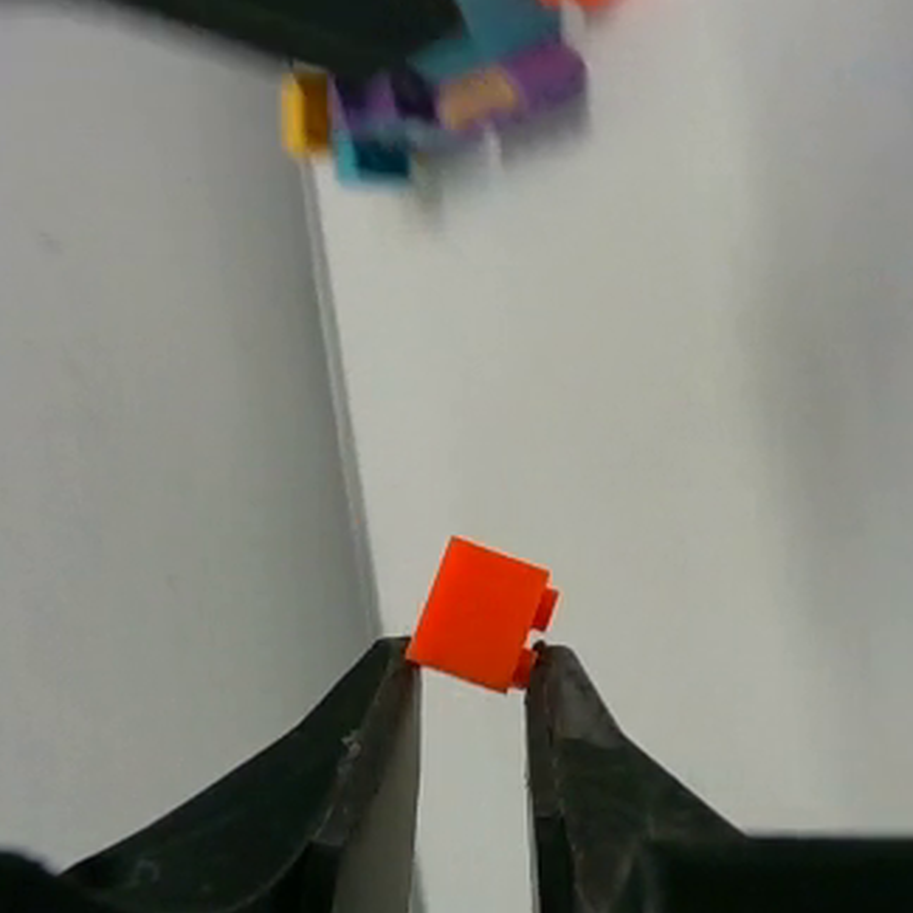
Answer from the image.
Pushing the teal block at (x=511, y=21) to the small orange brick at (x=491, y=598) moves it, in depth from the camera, closer
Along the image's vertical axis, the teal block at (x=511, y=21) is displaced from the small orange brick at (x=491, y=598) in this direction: up.
